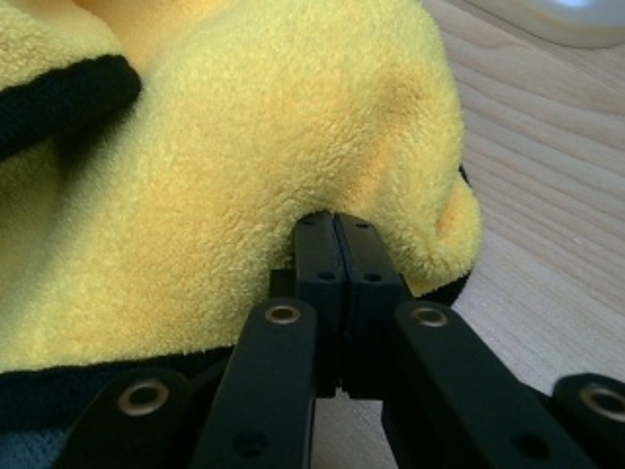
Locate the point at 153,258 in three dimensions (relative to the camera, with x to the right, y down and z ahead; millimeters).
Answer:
(-34, 5, 90)

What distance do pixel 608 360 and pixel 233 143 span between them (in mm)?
108

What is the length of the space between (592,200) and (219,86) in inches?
4.60

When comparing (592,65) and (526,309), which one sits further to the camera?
(592,65)

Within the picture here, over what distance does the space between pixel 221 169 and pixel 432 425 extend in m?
0.067

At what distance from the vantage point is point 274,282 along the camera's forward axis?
0.276 ft

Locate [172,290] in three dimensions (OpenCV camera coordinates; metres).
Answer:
(-0.030, 0.012, 0.090)

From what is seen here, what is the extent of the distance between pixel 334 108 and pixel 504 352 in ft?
0.244

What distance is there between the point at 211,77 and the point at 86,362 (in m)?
0.068

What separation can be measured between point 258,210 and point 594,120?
0.131m

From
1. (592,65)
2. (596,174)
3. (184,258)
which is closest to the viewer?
(184,258)

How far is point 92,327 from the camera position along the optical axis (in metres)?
0.078

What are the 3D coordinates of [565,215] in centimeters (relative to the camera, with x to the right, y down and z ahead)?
(7.6, -0.6, 13.1)

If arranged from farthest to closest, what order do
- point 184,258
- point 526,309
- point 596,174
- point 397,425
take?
1. point 596,174
2. point 526,309
3. point 184,258
4. point 397,425

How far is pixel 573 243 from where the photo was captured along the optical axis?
12.6cm

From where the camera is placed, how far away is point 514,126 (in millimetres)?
147

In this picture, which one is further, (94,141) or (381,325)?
(94,141)

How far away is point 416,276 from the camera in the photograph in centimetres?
9.6

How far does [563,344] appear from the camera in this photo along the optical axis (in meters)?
0.111

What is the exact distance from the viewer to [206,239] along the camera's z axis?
0.093 metres

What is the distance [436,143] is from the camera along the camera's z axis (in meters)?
0.103

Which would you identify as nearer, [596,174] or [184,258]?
[184,258]

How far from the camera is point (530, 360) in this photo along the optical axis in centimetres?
10.9
